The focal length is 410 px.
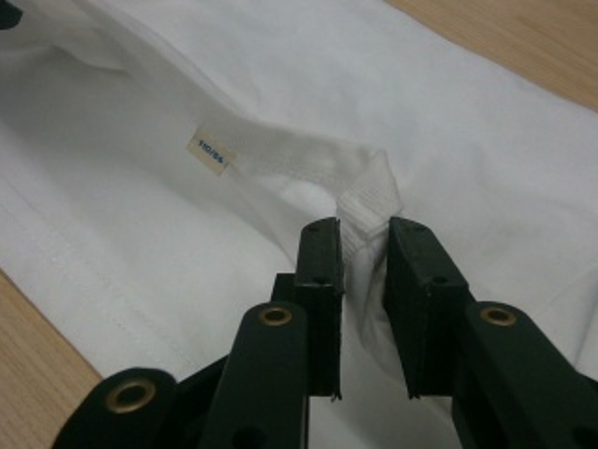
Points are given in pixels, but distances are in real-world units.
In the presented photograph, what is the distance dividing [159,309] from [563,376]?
12.2 cm

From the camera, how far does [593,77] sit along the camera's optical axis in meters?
0.220

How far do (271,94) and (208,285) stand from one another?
0.099m

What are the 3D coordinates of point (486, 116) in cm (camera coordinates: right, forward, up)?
(9.5, 19.8, 5.4)

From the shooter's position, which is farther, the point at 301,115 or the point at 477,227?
the point at 301,115

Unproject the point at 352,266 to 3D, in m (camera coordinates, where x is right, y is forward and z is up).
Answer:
(0.014, 0.107, -0.011)

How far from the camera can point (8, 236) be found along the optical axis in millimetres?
153

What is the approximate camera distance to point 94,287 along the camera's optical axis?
14.5cm

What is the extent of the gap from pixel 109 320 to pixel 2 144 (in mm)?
93

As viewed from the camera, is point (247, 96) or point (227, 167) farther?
point (247, 96)

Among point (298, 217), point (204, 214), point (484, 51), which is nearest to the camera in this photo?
point (298, 217)

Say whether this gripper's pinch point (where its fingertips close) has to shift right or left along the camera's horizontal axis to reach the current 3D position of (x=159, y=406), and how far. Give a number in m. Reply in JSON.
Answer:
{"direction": "left", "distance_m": 0.035}

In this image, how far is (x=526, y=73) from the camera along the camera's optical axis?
0.218 meters

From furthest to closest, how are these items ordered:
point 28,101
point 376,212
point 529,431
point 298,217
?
point 28,101 > point 298,217 > point 376,212 > point 529,431

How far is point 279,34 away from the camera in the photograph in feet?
0.722

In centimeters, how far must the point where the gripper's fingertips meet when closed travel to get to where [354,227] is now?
0.6

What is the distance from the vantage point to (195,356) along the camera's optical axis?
13.4 centimetres

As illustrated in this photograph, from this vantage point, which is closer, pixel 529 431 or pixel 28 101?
pixel 529 431

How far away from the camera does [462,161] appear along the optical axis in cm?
18.2

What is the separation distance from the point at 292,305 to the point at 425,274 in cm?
2.6

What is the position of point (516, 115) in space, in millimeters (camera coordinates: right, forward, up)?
(112, 200, 56)

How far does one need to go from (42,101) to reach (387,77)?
16.2 cm

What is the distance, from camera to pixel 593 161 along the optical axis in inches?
7.36

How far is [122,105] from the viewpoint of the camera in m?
0.187

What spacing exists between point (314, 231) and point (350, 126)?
0.105 m

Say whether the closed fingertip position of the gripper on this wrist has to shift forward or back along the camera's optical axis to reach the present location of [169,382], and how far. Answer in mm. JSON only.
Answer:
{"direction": "back", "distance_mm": 52}

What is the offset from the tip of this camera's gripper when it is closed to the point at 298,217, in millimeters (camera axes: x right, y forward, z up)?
(-17, 26, 9)
